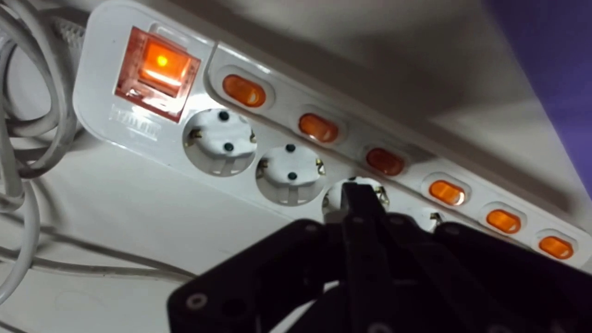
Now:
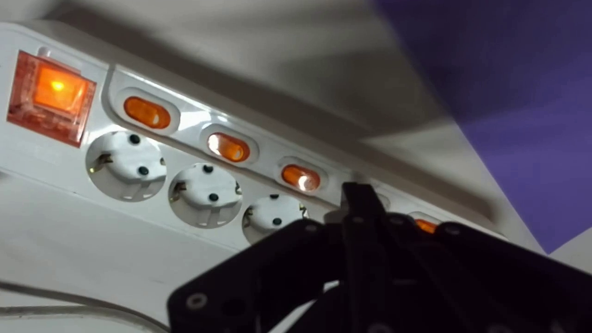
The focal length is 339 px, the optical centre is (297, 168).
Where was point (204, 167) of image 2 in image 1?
[287, 146]
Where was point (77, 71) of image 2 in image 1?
[183, 48]
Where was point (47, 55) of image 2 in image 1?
[156, 32]
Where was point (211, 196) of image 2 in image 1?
[290, 174]
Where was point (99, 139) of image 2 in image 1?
[195, 115]
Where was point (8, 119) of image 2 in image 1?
[116, 93]
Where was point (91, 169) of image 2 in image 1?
[186, 143]
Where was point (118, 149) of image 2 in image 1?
[207, 125]
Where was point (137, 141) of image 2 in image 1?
[225, 118]
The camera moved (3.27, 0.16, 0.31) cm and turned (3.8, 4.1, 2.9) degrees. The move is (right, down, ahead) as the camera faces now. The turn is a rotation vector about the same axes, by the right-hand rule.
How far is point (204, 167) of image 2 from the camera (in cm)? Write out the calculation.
Match in image 1: (287, 146)
Lens distortion: small
Corrected for the turn = (287, 146) rotated by (-3.8, -4.1, -2.9) degrees = (262, 170)
Shift in x = 262 − 204 = 58 px
Pixels from centre = 262 − 297 = -35 px
Depth = (focal length × move right − pixels from centre × move ahead) / shift = (339 × 3.27 − (-35) × 0.31) / 58 = (1108.53 − (-10.85)) / 58 = 1119.38 / 58 = 19.3 cm
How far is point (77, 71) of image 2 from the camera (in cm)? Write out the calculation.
Match in image 1: (183, 48)
Lens distortion: small
Corrected for the turn = (183, 48) rotated by (-3.8, -4.1, -2.9) degrees = (153, 76)
Shift in x = 153 − 77 = 76 px
Pixels from centre = 153 − 297 = -144 px
Depth = (focal length × move right − pixels from centre × move ahead) / shift = (339 × 3.27 − (-144) × 0.31) / 76 = (1108.53 − (-44.64)) / 76 = 1153.17 / 76 = 15.2 cm
